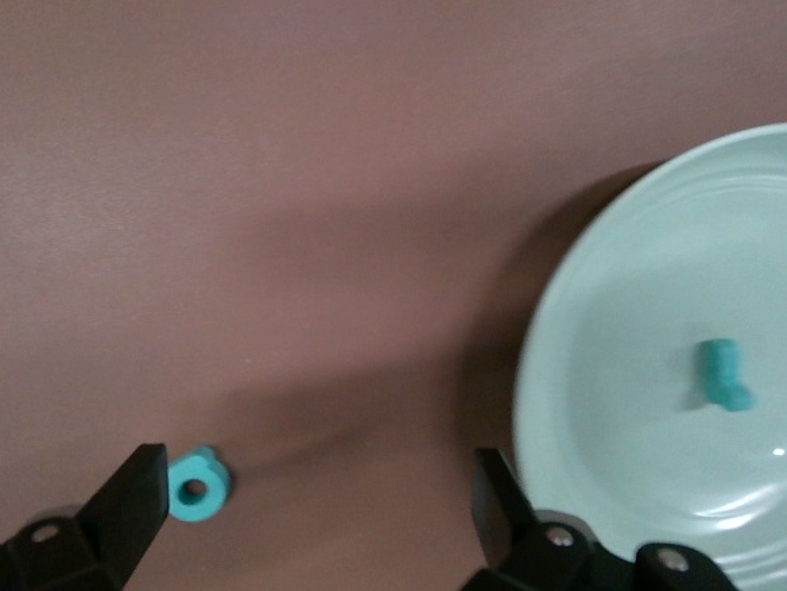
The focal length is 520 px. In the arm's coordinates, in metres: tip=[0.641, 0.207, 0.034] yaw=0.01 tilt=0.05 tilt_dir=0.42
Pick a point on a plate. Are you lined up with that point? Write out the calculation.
Plate: pixel (623, 445)
Where the gripper would land: (325, 412)
Offset right in the picture ≈ 0.119 m
Offset up in the picture ≈ -0.017 m
Picture right, in the arm's axes = (cos(yaw), sin(yaw)) = (cos(0.01), sin(0.01)) = (1.000, 0.010)
Picture up, in the arm's axes = (-sin(yaw), cos(yaw)) = (-0.010, 1.000)
Move = offset right * picture right + offset up * picture up = 0.119 * (1.000, 0.010) + (-0.017) * (-0.010, 1.000) = (0.119, -0.016) m
Target = tip + move = (0.641, 0.207) + (0.119, -0.016) = (0.760, 0.191) m
Length of the move = sqrt(0.119^2 + (-0.016)^2) = 0.120 m
Lined up (within 0.02 m)? 0.120 >= 0.02, so no
